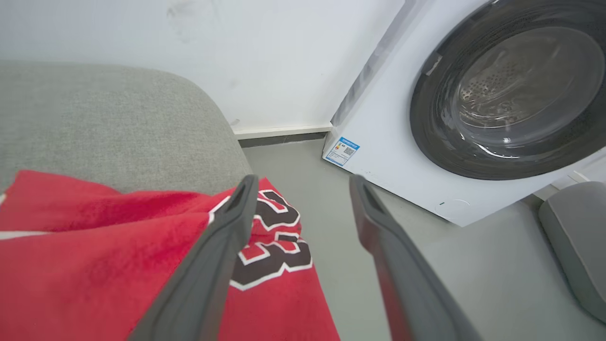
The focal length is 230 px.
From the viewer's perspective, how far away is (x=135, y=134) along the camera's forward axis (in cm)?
21.5

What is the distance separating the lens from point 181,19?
1.239ft

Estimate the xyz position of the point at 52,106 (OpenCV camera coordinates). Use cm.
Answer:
(-22.5, -5.5, 19.7)

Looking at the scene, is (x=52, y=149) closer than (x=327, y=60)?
Yes

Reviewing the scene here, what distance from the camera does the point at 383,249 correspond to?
2.75 inches

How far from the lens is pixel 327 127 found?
0.77 m

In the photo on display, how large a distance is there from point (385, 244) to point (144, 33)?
18.86 inches

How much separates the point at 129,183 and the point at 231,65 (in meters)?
0.37

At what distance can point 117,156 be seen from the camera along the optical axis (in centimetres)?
19.2

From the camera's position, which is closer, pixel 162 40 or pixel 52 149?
pixel 52 149

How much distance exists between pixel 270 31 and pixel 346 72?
247 millimetres

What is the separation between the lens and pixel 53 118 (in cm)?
18.9

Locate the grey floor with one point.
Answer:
[450, 265]

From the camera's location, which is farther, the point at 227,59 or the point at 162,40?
the point at 227,59

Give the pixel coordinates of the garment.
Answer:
(95,246)

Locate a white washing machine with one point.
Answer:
[378, 142]

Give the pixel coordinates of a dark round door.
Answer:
(511, 90)

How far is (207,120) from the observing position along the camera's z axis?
0.933ft

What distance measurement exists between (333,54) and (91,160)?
1.732 feet

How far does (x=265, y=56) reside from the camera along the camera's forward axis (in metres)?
0.49

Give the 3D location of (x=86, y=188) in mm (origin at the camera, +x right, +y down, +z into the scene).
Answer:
(-144, 14, 150)
